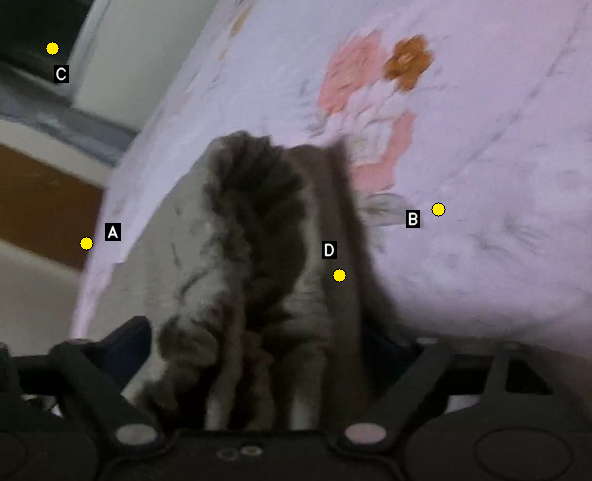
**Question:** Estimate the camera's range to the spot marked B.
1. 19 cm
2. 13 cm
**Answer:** 2

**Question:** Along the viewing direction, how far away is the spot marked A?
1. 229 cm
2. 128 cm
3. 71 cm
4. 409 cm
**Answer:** 1

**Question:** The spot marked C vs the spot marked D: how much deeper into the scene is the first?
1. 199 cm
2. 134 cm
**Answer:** 2

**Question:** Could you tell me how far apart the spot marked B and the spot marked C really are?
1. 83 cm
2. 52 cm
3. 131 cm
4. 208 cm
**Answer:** 4

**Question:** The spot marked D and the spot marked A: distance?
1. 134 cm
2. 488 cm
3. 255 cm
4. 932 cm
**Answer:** 3

